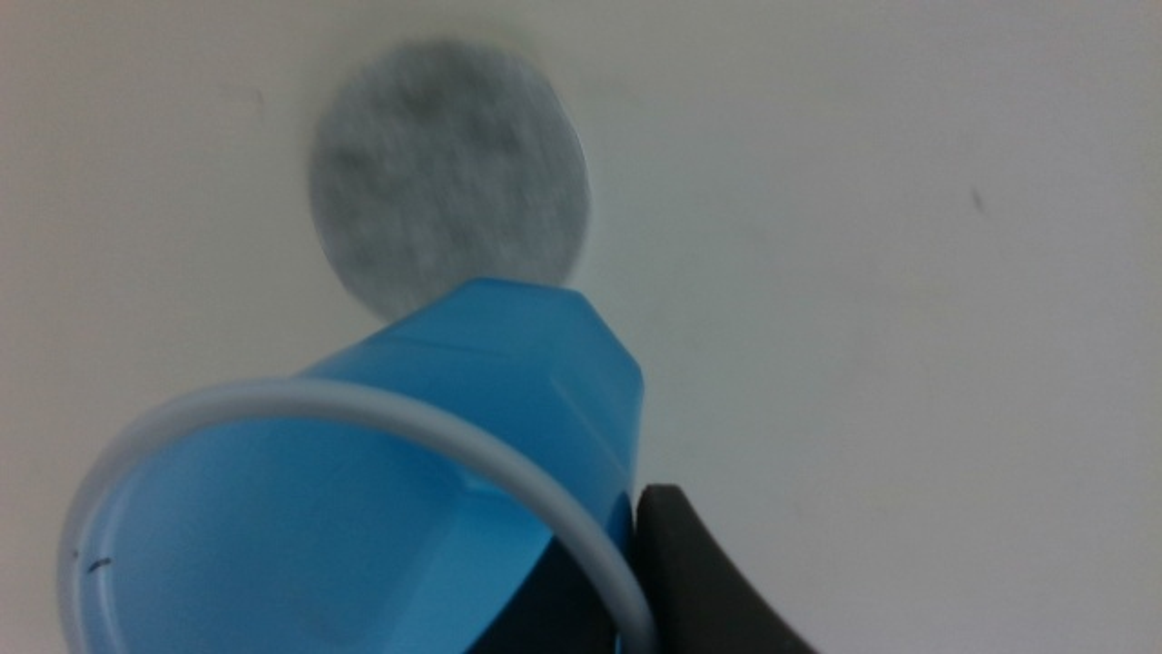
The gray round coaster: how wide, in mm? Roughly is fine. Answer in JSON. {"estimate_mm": 88}
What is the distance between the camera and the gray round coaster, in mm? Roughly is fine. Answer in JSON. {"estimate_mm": 259}
